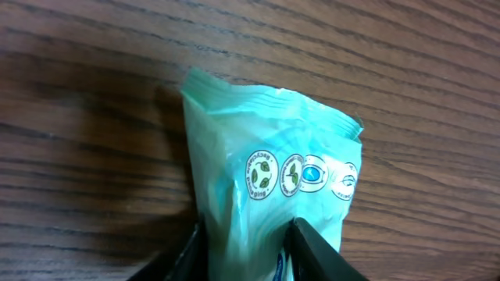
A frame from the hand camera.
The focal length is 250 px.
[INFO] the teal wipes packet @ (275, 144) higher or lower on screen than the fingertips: higher
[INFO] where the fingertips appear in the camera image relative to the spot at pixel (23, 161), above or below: below
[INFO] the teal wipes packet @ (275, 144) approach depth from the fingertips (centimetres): 0.5
